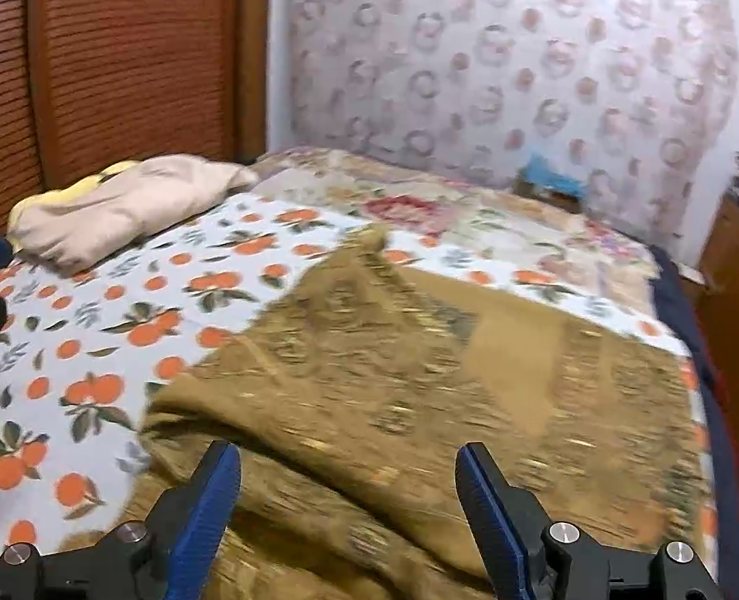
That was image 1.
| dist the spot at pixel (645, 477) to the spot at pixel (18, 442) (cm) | 30 |
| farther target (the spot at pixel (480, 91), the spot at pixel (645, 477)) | spot at pixel (480, 91) |
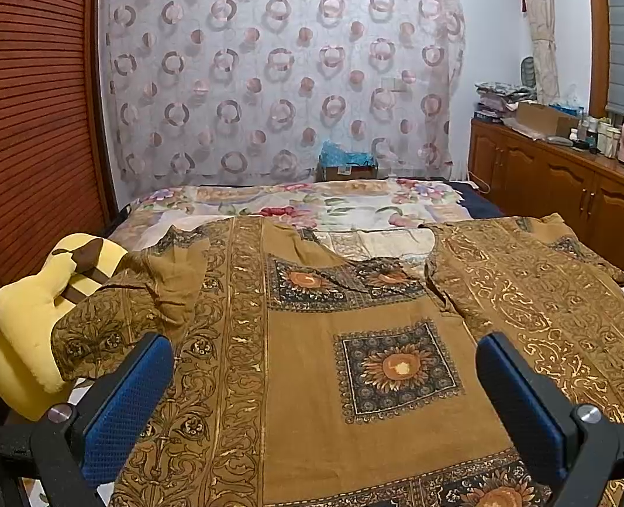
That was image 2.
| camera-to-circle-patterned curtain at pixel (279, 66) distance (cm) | 190 |
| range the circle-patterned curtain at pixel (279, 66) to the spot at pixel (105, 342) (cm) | 199 |
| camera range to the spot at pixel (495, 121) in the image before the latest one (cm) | 182 |
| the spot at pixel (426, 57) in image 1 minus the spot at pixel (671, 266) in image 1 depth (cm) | 68 |
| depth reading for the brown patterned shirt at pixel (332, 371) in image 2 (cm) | 29 |
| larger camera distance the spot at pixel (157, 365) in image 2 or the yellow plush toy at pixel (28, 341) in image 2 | yellow plush toy at pixel (28, 341) in image 2 |
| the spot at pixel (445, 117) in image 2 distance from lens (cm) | 207 |
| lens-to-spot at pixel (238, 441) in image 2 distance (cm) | 22 |
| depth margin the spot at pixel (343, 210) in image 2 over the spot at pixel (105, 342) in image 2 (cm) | 100 |
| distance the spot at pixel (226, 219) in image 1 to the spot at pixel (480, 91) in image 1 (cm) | 181 |
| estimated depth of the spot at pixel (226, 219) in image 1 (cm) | 36 |
